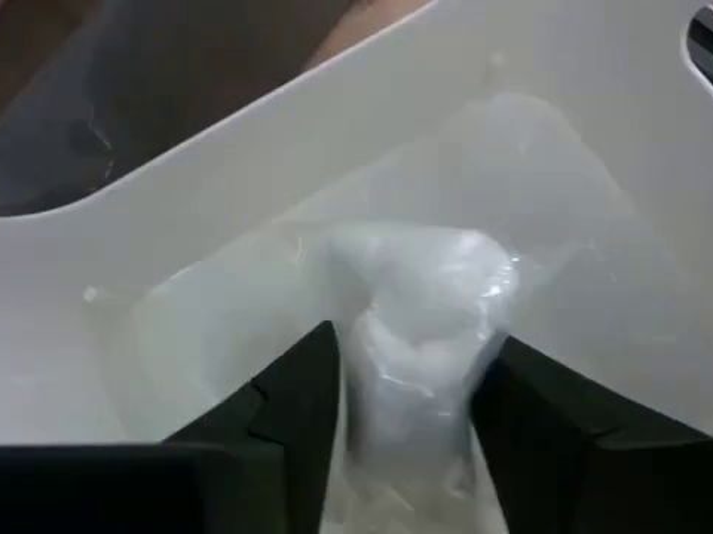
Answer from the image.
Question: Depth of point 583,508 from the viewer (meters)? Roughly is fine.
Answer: 0.06 meters.

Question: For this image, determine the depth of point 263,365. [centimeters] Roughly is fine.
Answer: 15 centimeters.

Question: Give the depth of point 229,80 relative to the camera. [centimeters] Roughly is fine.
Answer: 18 centimeters.

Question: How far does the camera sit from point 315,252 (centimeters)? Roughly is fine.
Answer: 16 centimeters.

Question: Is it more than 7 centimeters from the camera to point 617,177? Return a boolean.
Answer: True

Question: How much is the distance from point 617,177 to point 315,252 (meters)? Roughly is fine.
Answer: 0.10 meters.

